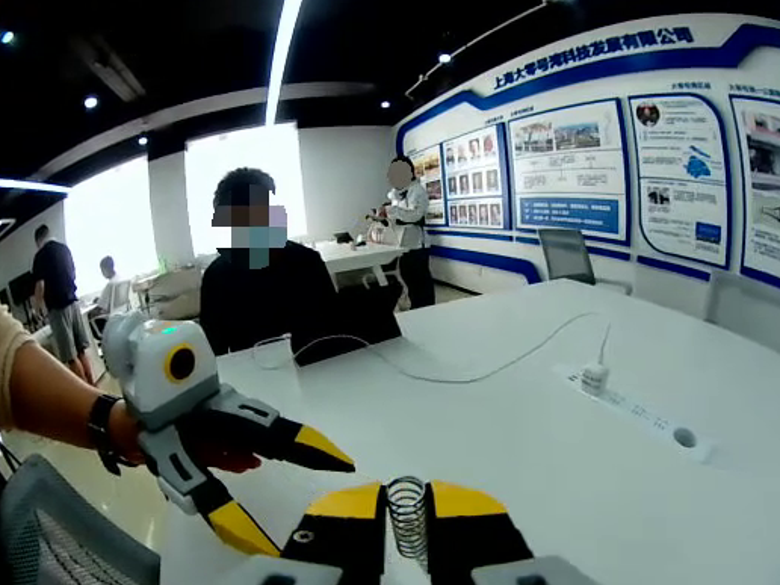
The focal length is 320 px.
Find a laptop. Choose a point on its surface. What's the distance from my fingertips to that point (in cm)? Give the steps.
Where the fingertips would meet: at (416, 478), depth ≈ 12.5 cm
Laptop: at (362, 313), depth ≈ 61.7 cm
Forward = object depth − fingertip depth = 61.7 − 12.5 = 49.2 cm
Right of the fingertips ≈ -9.2 cm
Down from the fingertips ≈ -10.0 cm
Total distance = √(forward² + right² + down²) = √(49.2² + (-9.2)² + (-10.0)²) = 51.0 cm
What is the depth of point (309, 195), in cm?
410.2
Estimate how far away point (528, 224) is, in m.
2.597
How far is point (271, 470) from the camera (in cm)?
32.1
